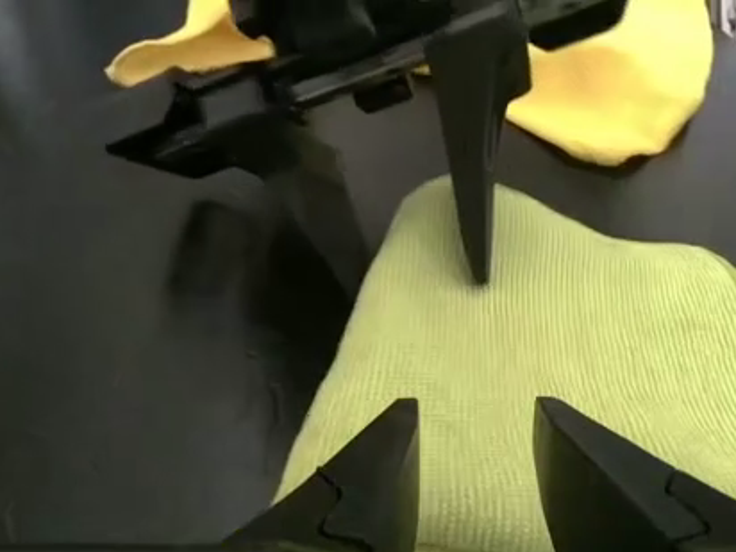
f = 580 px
If the camera pans right, does the yellow towel located at (613, 99) leave the frame earlier or later than whatever is at the centre right now? Answer: Later.
Which side, left or right, should the arm veer to avoid clipping the yellow towel located at (613, 99)? Answer: Left.
